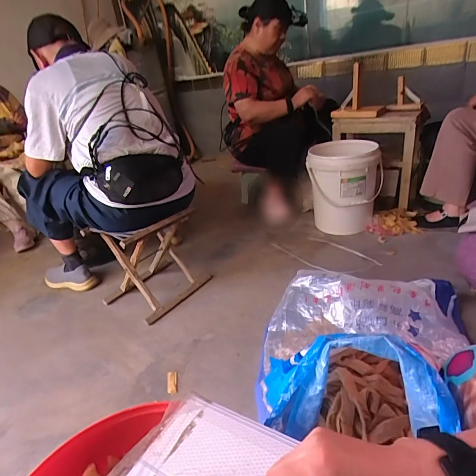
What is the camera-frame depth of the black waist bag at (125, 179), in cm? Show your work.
Opposite edges: (80, 174), (182, 174)
Actual span across the view ≈ 31.3 cm
Span in pixels = 182 - 80 = 102 px
Focal length ≈ 350 px
Distance from the camera = focal length · actual span / span in pixels = 350 · 31.3 / 102 = 107.4 cm
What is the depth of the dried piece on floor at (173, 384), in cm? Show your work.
Opposite edges: (172, 371), (172, 394)
Actual span across the view ≈ 6.1 cm
Span in pixels = 394 - 371 = 23 px
Distance from the camera = focal length · actual span / span in pixels = 350 · 6.1 / 23 = 92.8 cm
